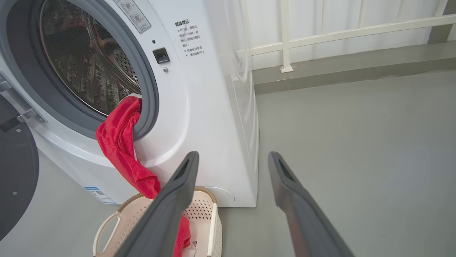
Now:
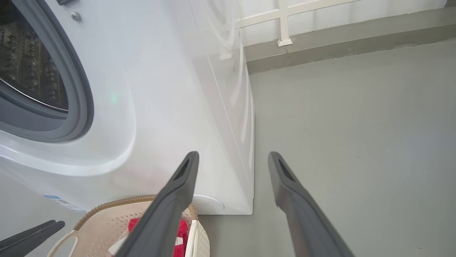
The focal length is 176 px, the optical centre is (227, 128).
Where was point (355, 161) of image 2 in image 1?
[339, 170]
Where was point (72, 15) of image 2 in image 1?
[163, 69]
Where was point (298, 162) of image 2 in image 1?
[293, 170]
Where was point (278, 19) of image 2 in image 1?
[281, 50]
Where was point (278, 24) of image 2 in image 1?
[281, 54]
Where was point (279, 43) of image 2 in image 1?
[282, 70]
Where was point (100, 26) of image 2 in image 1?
[178, 76]
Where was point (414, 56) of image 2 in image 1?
[397, 86]
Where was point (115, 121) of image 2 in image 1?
[168, 129]
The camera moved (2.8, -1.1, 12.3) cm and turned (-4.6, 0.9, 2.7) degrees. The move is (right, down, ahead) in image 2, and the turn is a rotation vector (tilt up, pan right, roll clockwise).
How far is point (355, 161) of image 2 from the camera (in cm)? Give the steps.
In image 1: (339, 170)
Lens distortion: small
Without the rotation = (339, 170) rotated by (4.6, -0.9, -2.7) degrees = (335, 150)
Parallax in x = 335 - 355 = -20 px
Pixels from centre = 335 - 227 = 108 px
Depth = (focal length * move right - pixels from centre * move ahead) / parallax = (176 * 2.8 - 108 * 12.3) / (-20) = (492.8 - 1328.4) / (-20) = -835.6 / (-20) = 41.8 cm
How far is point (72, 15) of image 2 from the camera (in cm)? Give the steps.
In image 1: (163, 69)
Lens distortion: too large to triangulate
Estimated depth: about 15.1 cm
